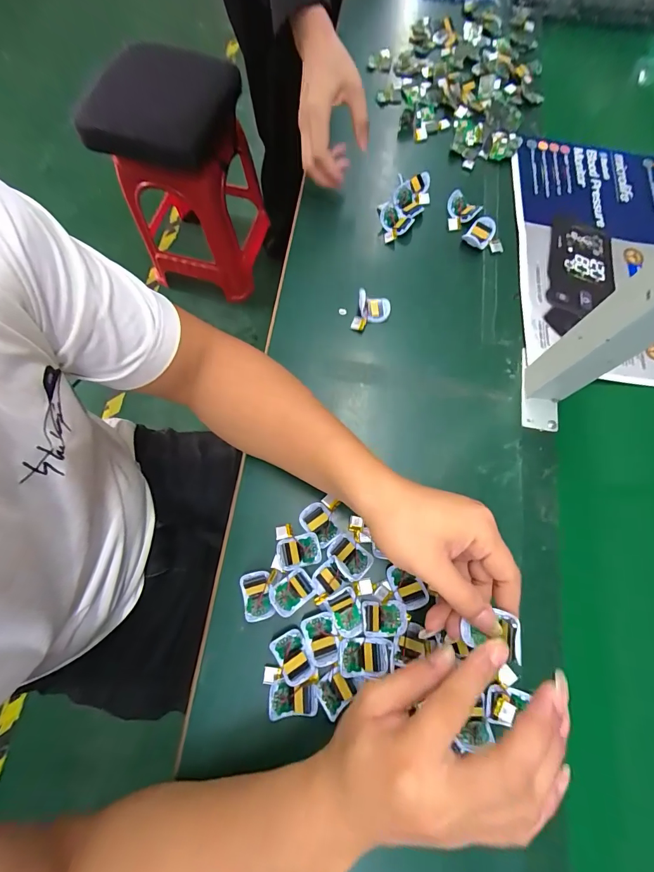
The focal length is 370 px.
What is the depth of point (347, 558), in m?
0.349
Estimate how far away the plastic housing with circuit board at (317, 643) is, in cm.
34.4
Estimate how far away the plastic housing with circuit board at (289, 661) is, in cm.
34.0
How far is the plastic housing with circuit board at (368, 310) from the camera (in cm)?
44.5
